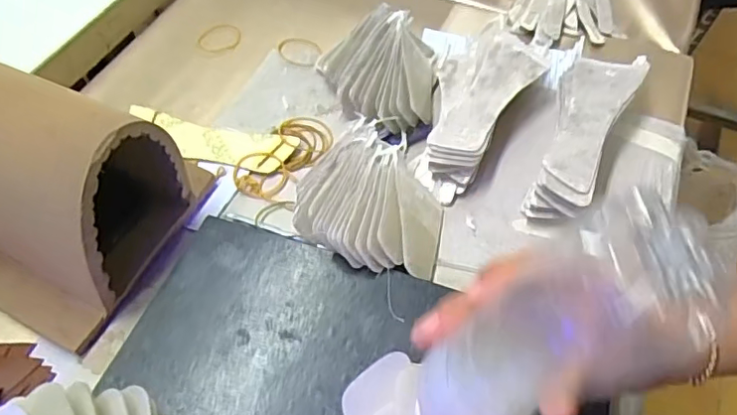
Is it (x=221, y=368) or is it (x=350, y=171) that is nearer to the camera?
(x=221, y=368)

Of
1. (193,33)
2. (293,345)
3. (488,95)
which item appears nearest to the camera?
(293,345)

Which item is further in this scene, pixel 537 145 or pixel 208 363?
pixel 537 145

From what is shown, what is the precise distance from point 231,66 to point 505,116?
271 mm

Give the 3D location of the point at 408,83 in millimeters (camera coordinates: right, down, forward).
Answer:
(34, -105, 490)

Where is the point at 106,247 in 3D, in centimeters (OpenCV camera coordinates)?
(-19.7, 3.0, 43.5)

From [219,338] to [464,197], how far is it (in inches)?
8.63

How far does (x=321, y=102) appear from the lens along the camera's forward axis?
21.02 inches

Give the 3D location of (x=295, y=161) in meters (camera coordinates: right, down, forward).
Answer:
(-0.062, -0.039, 0.489)

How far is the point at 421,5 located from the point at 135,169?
1.161 feet

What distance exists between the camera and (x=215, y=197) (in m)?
0.472

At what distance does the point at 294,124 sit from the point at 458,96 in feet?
0.480

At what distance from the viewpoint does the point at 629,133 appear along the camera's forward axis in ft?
1.675

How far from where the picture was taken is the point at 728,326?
33.4 centimetres

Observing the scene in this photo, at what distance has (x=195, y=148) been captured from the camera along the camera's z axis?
0.496 m

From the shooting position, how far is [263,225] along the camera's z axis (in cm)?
44.9

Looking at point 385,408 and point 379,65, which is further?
point 379,65

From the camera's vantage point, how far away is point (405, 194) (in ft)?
1.433

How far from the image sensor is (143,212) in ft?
1.483

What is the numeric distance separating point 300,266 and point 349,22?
31.0cm

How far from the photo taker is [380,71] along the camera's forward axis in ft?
1.668

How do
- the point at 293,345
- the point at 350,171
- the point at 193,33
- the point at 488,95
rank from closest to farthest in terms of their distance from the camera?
the point at 293,345
the point at 350,171
the point at 488,95
the point at 193,33

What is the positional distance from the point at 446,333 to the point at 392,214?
15.4 cm
